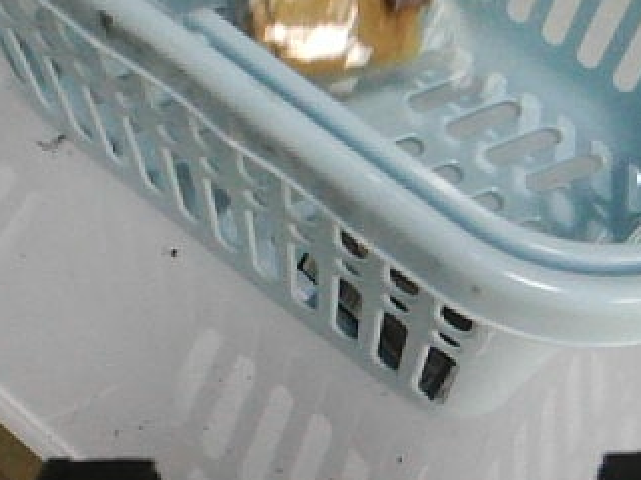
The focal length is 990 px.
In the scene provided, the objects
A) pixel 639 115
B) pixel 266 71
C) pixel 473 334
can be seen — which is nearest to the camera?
pixel 266 71

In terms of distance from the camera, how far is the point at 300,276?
364 millimetres

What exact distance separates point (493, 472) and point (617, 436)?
5.3 centimetres

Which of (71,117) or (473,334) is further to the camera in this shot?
(71,117)

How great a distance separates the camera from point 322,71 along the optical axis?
0.411 m

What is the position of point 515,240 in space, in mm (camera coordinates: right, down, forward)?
(42, 0, 211)

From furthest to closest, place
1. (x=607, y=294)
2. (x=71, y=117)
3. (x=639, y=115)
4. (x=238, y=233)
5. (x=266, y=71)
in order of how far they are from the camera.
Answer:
(x=639, y=115) > (x=71, y=117) > (x=238, y=233) > (x=266, y=71) > (x=607, y=294)

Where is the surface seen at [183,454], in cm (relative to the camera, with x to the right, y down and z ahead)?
(-5.2, 8.1, 37.5)

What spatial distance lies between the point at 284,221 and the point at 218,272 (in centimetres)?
9.8

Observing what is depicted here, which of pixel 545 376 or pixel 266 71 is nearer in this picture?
pixel 266 71

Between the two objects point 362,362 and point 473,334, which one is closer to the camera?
point 473,334

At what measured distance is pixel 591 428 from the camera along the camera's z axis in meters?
0.389

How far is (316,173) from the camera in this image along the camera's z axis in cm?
22.4

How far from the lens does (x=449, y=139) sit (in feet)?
1.444

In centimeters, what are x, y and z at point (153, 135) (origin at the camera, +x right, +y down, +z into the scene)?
(-5.8, -3.6, 34.8)

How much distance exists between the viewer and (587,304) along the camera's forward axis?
20.7 cm

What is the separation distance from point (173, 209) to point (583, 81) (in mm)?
191

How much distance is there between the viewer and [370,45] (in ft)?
1.357

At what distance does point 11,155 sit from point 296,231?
0.170m

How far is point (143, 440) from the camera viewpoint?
14.83 inches

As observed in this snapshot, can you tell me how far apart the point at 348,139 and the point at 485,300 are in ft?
0.156

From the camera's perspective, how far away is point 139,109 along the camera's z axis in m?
0.336
